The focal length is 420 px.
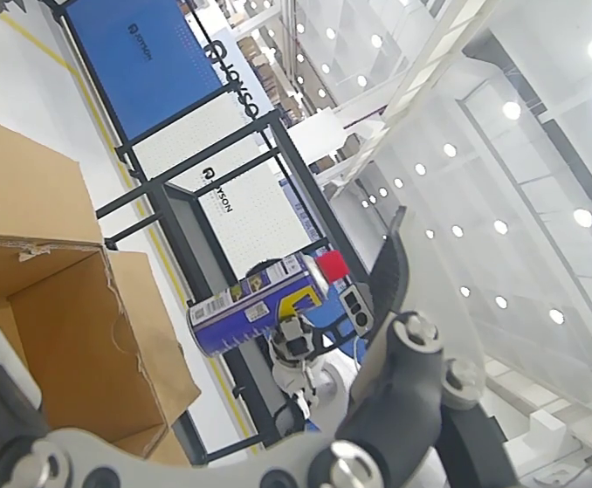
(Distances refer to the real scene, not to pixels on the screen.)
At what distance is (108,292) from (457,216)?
6724mm

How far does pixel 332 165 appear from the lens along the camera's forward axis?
6117 millimetres

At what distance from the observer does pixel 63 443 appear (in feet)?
0.196

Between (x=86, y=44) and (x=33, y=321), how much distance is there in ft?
11.291

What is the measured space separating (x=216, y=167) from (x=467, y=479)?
3.204 meters

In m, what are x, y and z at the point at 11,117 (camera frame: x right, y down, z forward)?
(-1.414, -0.627, 1.798)

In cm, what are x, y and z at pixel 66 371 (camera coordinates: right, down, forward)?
(-28.0, 16.3, 48.8)

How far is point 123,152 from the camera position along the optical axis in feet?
10.098

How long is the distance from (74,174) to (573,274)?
636.6 centimetres

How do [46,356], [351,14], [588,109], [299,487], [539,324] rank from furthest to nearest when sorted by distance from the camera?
[539,324] > [351,14] > [588,109] > [46,356] > [299,487]

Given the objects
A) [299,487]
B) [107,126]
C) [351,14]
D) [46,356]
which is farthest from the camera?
[351,14]

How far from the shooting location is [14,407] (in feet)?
0.215

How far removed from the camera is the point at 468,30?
5.015 metres

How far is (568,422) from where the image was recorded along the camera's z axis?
604.2 centimetres

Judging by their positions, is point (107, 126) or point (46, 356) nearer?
point (46, 356)

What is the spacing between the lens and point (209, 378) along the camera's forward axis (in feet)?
9.799

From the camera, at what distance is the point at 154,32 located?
310.4 centimetres

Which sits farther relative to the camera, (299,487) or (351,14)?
(351,14)

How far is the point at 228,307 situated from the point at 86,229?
0.195 meters

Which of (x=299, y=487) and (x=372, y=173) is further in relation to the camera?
(x=372, y=173)

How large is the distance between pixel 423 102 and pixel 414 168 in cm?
100.7

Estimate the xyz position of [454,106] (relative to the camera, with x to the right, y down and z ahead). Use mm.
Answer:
(2092, -1831, 5966)

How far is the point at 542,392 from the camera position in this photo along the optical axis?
6561mm
